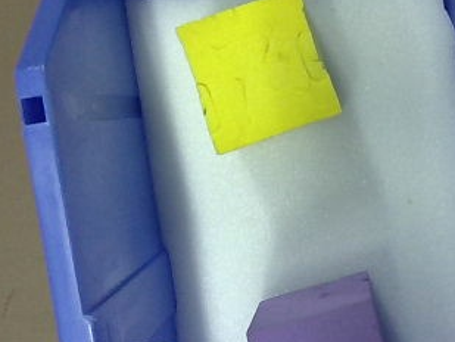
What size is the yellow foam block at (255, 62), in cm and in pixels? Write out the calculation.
Physical size ~ 5.8 cm
Opposite edges: (237, 8), (279, 132)
Size in the image = sqrt((279 - 237)**2 + (132 - 8)**2) = 131 px
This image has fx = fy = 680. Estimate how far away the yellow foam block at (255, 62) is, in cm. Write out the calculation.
Distance = focal length * physical size / size in the image = 680 * 5.8 / 131 = 30.1 cm
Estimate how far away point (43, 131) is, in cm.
25.6
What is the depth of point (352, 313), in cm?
29.8
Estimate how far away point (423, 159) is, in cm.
35.7
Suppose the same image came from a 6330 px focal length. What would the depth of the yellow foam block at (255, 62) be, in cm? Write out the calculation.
Distance = focal length * physical size / size in the image = 6330 * 5.8 / 131 = 280.3 cm
